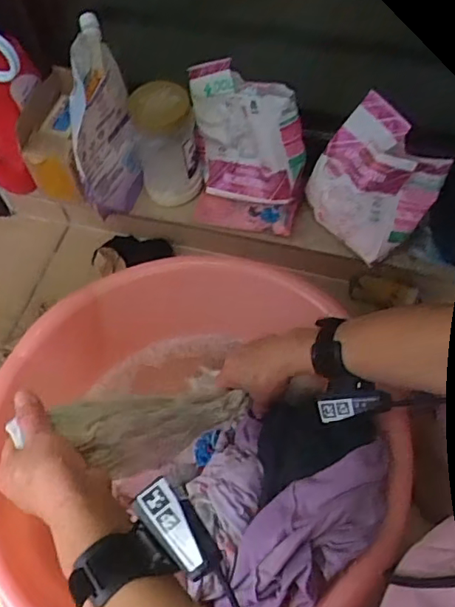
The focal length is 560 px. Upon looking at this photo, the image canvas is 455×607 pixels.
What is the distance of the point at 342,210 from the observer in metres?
0.849

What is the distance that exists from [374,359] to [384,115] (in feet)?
1.418

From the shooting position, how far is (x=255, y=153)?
87.1cm

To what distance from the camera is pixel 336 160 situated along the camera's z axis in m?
0.859

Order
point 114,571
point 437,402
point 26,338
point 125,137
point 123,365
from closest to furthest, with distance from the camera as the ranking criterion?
point 114,571 < point 437,402 < point 26,338 < point 123,365 < point 125,137

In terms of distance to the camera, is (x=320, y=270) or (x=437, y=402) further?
(x=320, y=270)

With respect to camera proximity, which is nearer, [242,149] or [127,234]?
[242,149]

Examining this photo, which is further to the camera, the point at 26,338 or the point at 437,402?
the point at 26,338

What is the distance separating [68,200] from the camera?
0.980 meters

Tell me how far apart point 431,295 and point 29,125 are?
0.700m

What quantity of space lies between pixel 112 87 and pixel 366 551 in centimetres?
70.8

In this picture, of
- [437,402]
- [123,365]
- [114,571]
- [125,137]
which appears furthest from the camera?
[125,137]

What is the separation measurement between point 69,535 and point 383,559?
32.5 centimetres

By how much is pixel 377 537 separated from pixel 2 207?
34.15 inches

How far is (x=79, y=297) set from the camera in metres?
0.726

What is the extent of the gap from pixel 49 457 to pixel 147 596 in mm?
126

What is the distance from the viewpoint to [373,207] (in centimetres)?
82.6

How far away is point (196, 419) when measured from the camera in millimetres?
605

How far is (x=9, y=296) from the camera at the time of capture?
1.012 metres

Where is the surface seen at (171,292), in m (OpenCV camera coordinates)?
(-0.077, -0.016, 0.773)

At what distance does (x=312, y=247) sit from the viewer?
0.916m

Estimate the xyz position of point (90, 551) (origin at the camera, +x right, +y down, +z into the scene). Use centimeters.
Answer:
(-9.1, 16.5, 36.5)

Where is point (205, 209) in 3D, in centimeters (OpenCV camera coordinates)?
(-3.7, -15.8, 94.8)
